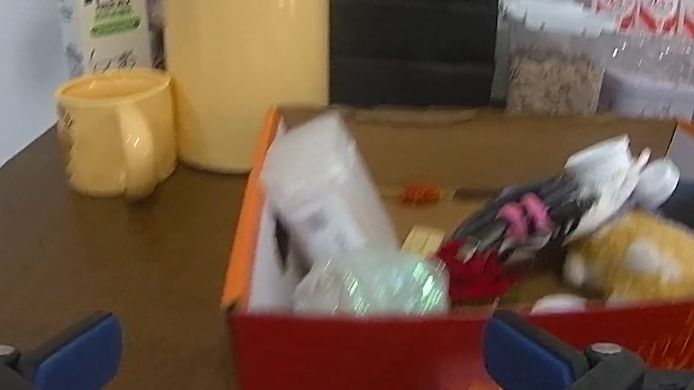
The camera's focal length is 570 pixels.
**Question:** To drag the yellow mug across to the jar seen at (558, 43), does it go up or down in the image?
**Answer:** up

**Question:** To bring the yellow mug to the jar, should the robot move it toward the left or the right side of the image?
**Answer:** right

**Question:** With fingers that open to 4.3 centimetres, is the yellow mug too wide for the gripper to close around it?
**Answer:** Yep

